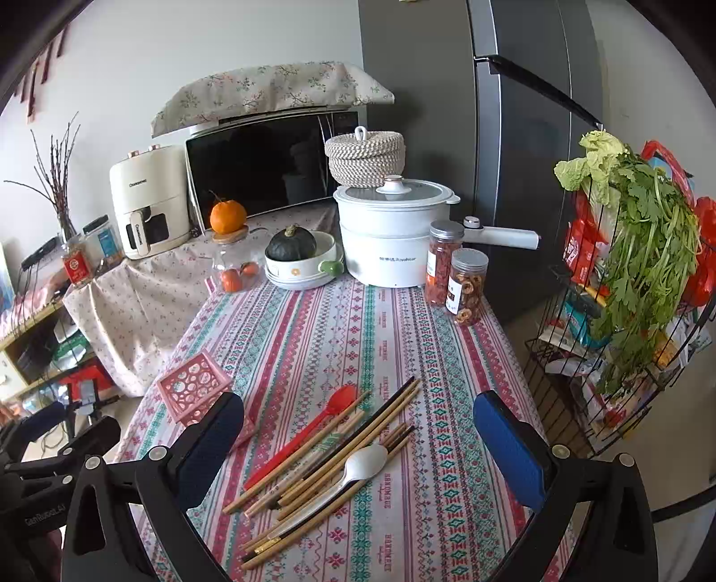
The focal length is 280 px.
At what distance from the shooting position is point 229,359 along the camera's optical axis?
406 millimetres

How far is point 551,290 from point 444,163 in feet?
2.383

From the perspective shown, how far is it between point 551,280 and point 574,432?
74.7 cm

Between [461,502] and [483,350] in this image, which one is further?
[483,350]

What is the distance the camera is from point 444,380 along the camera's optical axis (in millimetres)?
357

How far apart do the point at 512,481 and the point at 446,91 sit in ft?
2.522

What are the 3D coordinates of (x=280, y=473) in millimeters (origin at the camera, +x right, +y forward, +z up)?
(-88, 260, -176)

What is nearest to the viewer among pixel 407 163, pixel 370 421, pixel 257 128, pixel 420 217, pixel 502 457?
pixel 502 457

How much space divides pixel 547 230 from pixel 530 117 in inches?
15.35

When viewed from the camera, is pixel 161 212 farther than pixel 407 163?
No

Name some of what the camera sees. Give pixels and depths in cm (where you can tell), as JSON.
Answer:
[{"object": "red spoon", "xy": [313, 425], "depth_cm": 30.5}, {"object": "glass jar", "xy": [233, 269]}, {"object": "microwave", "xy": [269, 166], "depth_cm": 57.9}, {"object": "white electric pot", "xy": [394, 233], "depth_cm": 44.7}, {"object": "squash", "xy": [291, 243], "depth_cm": 51.4}, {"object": "white spoon", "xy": [354, 470], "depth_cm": 24.9}]

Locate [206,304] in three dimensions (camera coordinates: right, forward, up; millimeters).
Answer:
(-336, 539, 23)

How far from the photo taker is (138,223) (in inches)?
18.86

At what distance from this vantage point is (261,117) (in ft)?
1.630

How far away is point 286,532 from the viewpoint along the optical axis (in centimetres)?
20.1

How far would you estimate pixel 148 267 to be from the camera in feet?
1.907

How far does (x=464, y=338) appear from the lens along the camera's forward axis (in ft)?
1.371

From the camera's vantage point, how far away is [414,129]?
0.665m
